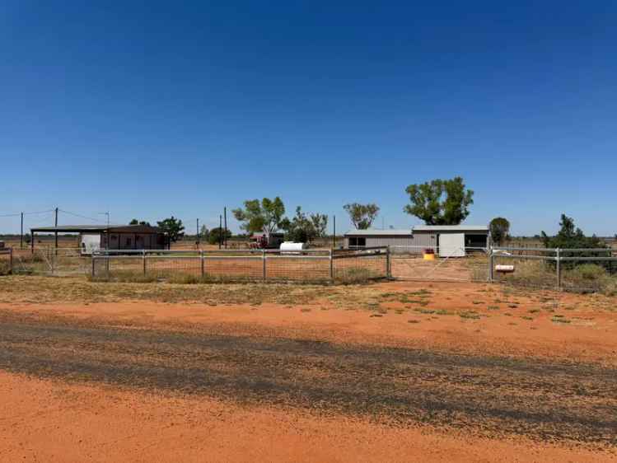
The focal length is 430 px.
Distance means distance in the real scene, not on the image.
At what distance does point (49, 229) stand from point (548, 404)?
5209cm

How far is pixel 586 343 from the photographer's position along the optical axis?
719 centimetres

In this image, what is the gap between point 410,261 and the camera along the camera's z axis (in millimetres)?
34319

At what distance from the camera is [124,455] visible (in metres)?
3.67

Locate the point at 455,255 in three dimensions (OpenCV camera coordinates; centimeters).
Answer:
(1338, 223, 3939)

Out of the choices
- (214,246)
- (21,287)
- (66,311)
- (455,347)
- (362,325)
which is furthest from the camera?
(214,246)

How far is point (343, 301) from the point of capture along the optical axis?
12.4 m

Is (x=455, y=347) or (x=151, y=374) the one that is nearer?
(x=151, y=374)

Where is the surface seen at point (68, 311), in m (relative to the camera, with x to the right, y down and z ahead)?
(-6.05, 2.01, 10.88)

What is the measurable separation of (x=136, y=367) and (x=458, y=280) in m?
14.7

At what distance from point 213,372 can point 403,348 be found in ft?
9.92

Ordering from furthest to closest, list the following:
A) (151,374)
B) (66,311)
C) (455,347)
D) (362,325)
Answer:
1. (66,311)
2. (362,325)
3. (455,347)
4. (151,374)

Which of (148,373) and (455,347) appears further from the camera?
(455,347)

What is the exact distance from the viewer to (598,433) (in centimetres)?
390

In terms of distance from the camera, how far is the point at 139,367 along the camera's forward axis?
19.7 feet

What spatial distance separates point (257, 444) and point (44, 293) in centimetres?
1336

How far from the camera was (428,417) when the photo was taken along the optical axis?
14.1ft

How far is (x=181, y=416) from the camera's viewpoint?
4.38m

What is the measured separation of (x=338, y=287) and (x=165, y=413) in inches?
454

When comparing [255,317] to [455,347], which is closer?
[455,347]

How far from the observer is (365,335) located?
7930mm

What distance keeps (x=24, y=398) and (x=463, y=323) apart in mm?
7619

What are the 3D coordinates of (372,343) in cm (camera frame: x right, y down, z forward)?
(110, 191, 736)
